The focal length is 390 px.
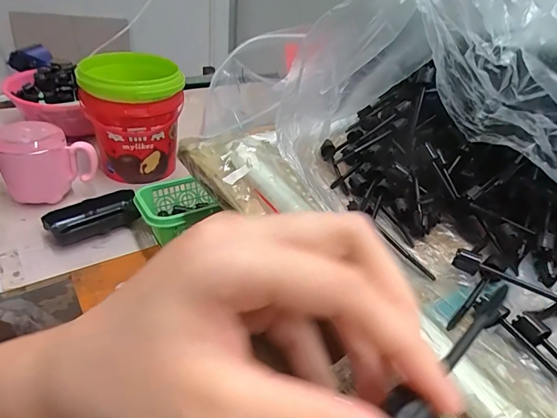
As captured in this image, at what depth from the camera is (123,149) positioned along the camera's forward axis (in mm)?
530

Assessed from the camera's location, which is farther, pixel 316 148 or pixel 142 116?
pixel 142 116

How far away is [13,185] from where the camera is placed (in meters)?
0.48

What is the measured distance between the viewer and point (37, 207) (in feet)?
1.66

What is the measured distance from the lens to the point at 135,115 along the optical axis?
1.627ft

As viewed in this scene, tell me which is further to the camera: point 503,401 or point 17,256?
point 17,256

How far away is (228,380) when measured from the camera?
0.11 m

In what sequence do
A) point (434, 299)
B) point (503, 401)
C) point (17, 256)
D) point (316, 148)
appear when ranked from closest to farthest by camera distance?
point (503, 401) < point (434, 299) < point (316, 148) < point (17, 256)

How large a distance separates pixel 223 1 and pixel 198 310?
168.9 cm

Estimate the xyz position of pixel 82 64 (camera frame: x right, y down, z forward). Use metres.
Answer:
(-0.264, -0.194, 0.523)

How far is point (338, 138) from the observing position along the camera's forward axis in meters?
0.43

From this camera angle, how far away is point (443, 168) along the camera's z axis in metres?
0.33

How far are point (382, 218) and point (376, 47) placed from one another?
134mm

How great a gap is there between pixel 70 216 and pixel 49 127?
0.12 m

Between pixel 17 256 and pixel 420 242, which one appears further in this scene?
pixel 17 256

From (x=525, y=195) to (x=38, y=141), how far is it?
0.51 metres

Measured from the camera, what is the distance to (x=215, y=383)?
10.5cm

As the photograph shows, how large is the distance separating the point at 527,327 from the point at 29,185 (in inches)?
20.88

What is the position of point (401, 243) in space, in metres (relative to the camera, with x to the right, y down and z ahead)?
(0.092, 0.026, 0.291)

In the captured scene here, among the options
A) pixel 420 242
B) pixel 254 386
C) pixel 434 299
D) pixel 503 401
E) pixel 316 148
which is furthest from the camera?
pixel 316 148

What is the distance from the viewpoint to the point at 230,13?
162.9 cm

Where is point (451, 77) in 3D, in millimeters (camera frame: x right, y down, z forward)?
(136, -103, 304)

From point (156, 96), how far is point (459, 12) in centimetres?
35.7
